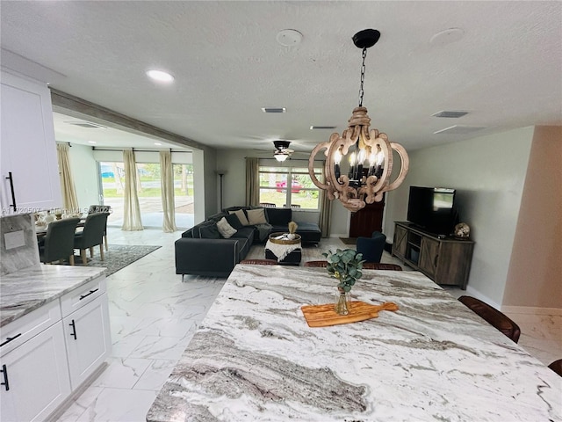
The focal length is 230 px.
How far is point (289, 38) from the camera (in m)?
1.156
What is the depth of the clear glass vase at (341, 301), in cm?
151.2
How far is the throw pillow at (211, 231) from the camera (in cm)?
414.5
